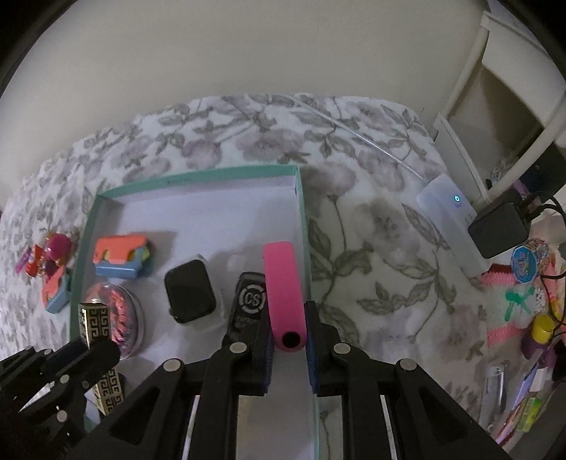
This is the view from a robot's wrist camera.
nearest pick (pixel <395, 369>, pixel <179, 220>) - pixel <395, 369>
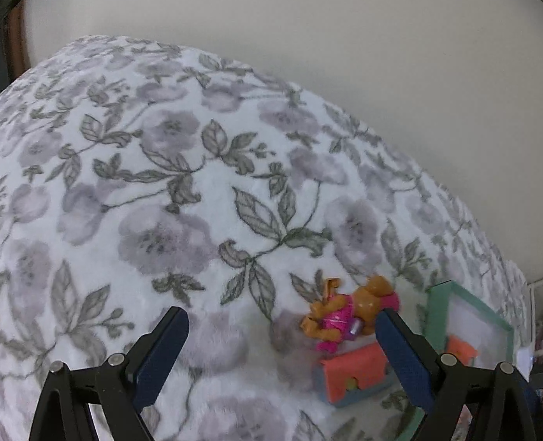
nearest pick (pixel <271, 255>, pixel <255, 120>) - pixel <271, 255>
